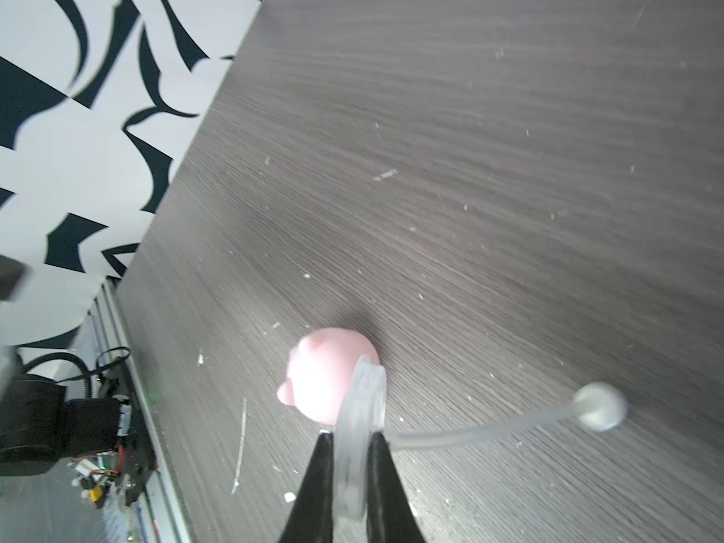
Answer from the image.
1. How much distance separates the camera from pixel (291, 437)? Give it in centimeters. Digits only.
26.0
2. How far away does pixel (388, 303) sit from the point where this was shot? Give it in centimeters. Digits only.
24.3
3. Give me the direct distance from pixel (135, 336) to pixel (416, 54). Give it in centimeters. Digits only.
53.0
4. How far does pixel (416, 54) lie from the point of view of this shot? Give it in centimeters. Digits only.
29.6
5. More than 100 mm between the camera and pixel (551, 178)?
yes
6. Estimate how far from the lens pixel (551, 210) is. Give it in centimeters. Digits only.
19.7
